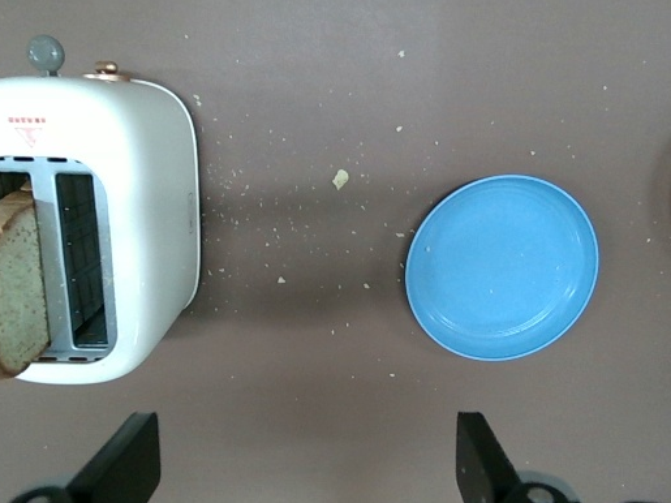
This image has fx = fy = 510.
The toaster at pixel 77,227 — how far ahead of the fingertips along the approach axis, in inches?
Approx. 8.3in.
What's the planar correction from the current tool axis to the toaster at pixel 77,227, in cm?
Left: 18.6cm / up: 4.7cm.
